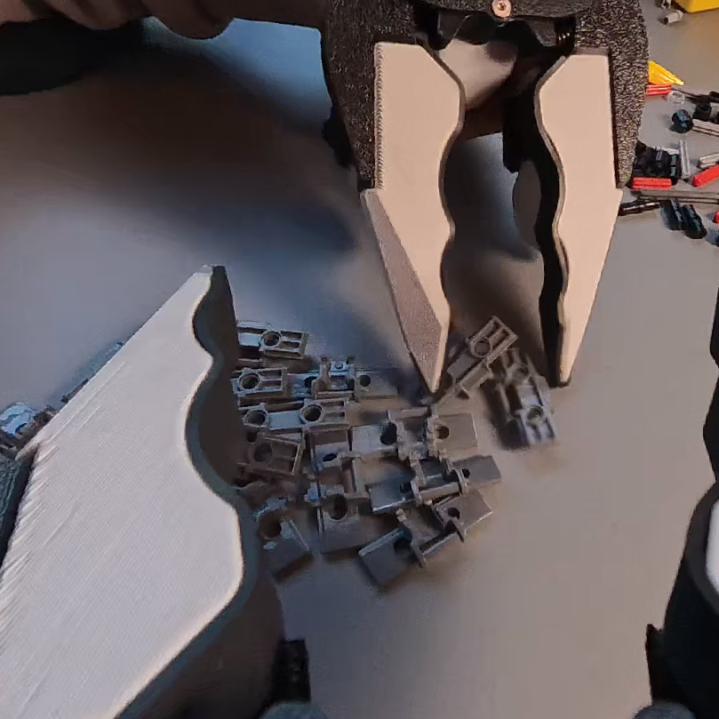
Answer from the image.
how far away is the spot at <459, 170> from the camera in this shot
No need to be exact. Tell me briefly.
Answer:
The distance between the lens and the spot at <459, 170> is 0.30 metres.
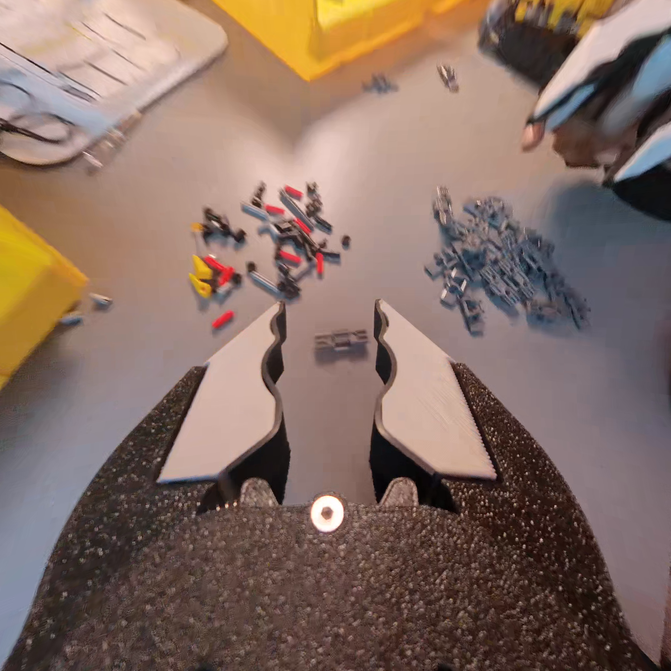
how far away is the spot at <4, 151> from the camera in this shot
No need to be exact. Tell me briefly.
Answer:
The distance between the lens and the spot at <4, 151> is 0.20 metres.
